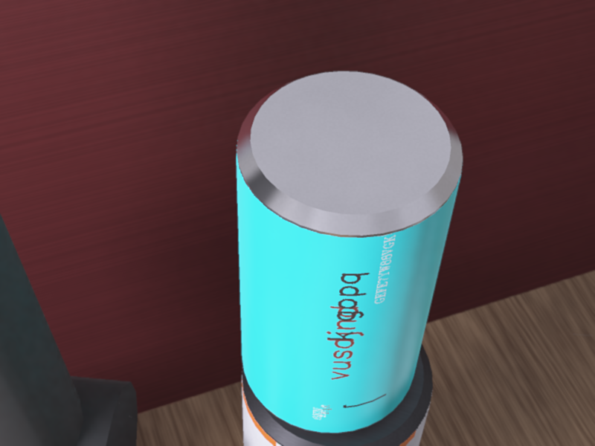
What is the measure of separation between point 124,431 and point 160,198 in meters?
0.24

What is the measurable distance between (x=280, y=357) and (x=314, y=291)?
4.6 centimetres

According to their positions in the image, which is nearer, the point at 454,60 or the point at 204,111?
the point at 204,111

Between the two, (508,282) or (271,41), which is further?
(508,282)

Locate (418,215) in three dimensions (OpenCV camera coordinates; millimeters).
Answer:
(33, -2, 264)

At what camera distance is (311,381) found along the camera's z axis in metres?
0.32

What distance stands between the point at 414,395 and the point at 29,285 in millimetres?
149

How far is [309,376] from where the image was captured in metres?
0.32

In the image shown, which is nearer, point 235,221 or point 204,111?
point 204,111

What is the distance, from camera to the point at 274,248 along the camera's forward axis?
278 millimetres

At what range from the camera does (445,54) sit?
2.229 ft

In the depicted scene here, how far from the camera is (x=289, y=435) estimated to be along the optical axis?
0.35 m

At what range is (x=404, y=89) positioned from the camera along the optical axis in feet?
0.96

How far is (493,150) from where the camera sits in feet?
2.58

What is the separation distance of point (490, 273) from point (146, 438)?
431 millimetres

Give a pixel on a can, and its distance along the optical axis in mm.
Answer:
(340, 244), 263 mm

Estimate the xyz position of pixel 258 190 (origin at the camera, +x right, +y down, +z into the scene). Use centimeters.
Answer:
(-1.1, -0.9, 26.8)

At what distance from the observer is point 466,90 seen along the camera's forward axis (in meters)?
0.72
